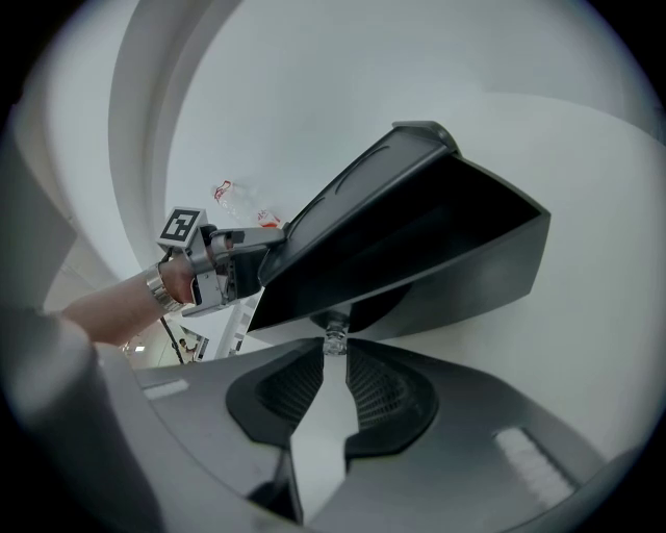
[request] ok so the point at x=449, y=143 and the point at x=260, y=128, which one is further away from the camera in this shot
[reply] The point at x=260, y=128.
[request] What's the depth of the point at x=312, y=118 in this frame, in centimeters?
[reply] 27.8 cm.
[request] Could you estimate how far the point at x=434, y=142 is from the camera, in centimeters?
[reply] 7.6 cm.
[request] Camera distance of the point at x=303, y=161, in centimeters?
[reply] 36.1 cm.
